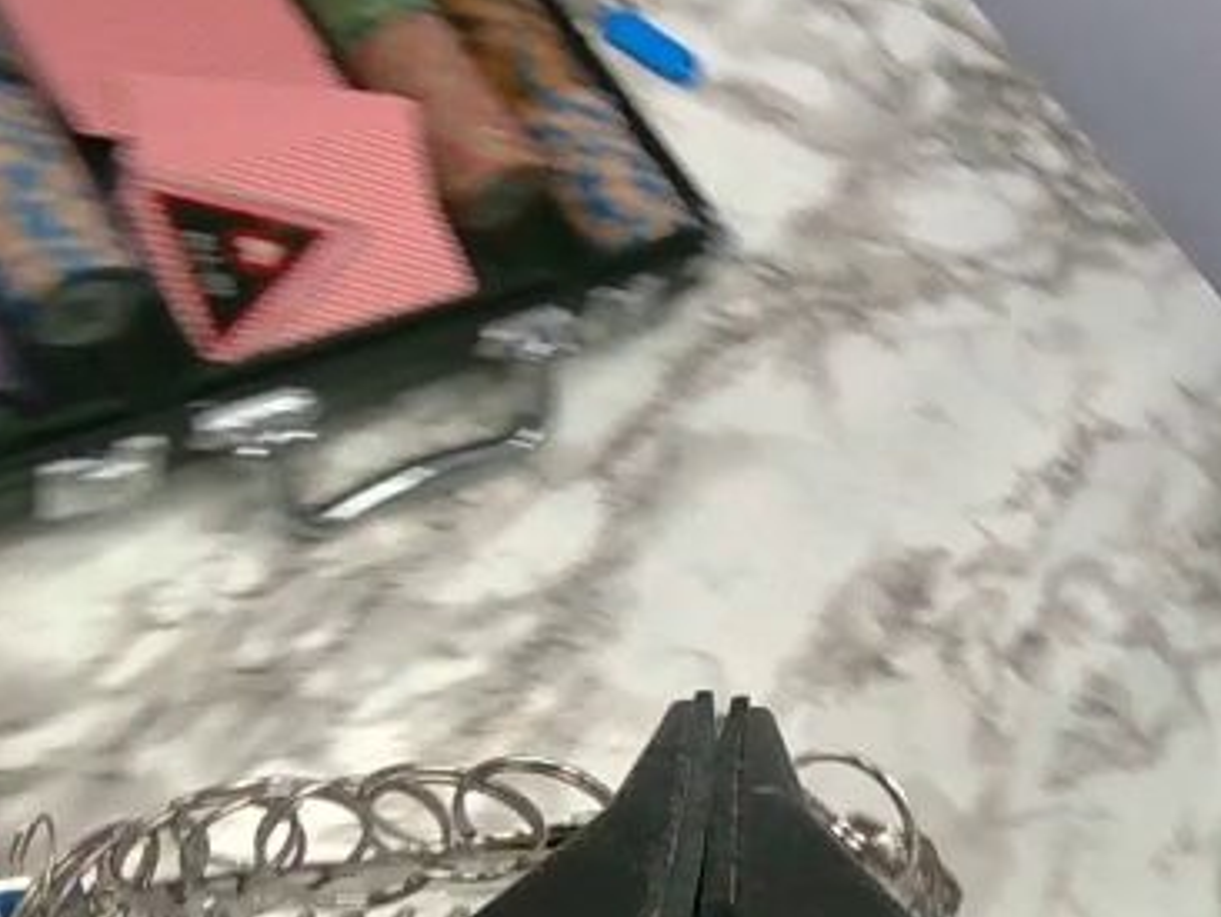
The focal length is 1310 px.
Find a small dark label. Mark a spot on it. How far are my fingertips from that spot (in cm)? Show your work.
Where the fingertips would meet: at (723, 737), depth ≈ 14.9 cm
Small dark label: at (241, 255), depth ≈ 39.4 cm
Ahead = object depth - fingertip depth = 39.4 - 14.9 = 24.5 cm
Right of the fingertips ≈ -15.7 cm
Down from the fingertips ≈ -11.5 cm
Straight-line distance = √(ahead² + right² + down²) = √(24.5² + (-15.7)² + (-11.5)²) = 31.3 cm
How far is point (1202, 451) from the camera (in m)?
0.637
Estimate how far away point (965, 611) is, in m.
0.507
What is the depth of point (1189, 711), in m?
0.546
